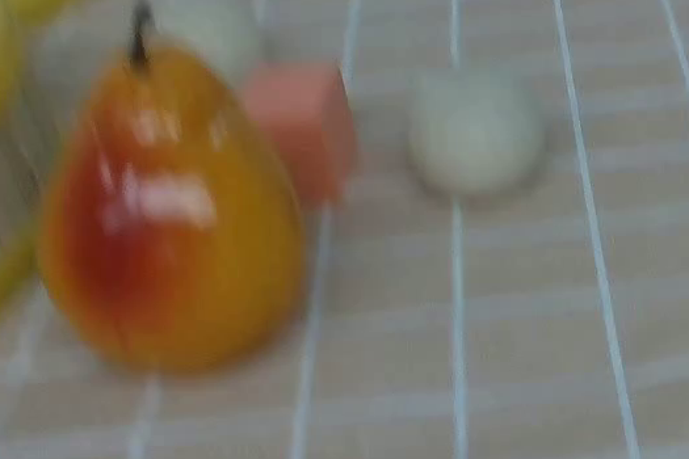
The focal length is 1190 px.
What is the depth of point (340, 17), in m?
0.57
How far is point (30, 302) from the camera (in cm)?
42.2
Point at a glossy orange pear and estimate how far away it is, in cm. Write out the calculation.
Pixel: (171, 219)
Edges: (75, 131), (274, 334)
Size in the image = sqrt((274 - 75)^2 + (334 - 131)^2) = 284 px
Physical size ≈ 8.4 cm
Depth = focal length * physical size / size in the image = 1190 * 8.4 / 284 = 35.2 cm
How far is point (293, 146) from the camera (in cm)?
43.2
